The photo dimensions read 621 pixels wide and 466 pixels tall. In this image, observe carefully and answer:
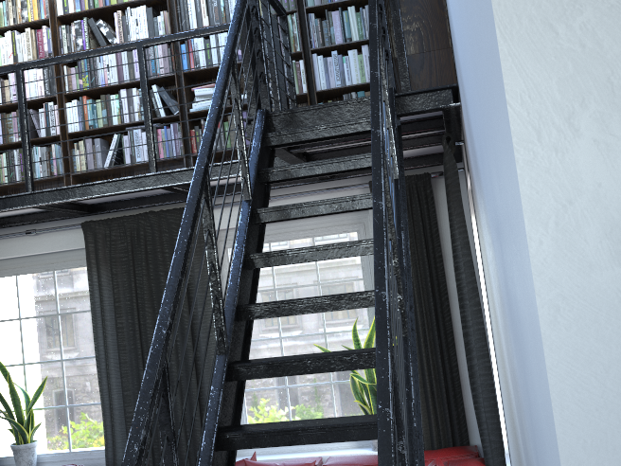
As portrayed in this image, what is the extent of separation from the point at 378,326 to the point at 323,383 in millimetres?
3976

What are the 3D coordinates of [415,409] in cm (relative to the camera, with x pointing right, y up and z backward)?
(28, -48, -233)

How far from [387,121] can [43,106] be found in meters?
3.80

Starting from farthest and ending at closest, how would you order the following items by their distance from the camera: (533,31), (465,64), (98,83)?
1. (98,83)
2. (465,64)
3. (533,31)

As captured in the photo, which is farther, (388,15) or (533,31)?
(388,15)

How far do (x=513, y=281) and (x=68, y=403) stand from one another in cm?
533

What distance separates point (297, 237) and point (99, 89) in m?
1.75

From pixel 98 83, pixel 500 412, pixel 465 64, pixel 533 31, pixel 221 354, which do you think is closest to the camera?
pixel 533 31

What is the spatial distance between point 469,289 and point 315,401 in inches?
88.1

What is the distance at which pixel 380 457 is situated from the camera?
171 centimetres

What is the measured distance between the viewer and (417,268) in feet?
18.1

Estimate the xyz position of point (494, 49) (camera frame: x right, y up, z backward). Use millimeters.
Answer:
(247, 246, -1136)

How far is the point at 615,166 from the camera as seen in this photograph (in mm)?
1033

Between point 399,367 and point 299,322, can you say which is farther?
point 299,322

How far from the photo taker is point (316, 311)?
110 inches

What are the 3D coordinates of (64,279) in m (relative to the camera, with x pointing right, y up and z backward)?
(-1.86, -0.36, -6.26)

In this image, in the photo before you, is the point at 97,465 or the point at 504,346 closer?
the point at 504,346

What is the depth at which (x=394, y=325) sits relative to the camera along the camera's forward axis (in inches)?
89.8

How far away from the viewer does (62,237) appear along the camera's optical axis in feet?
20.1

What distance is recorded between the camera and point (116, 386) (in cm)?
589

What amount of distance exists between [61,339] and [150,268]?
38.4 inches

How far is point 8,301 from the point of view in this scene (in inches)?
249

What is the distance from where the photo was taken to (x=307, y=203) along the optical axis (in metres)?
3.16
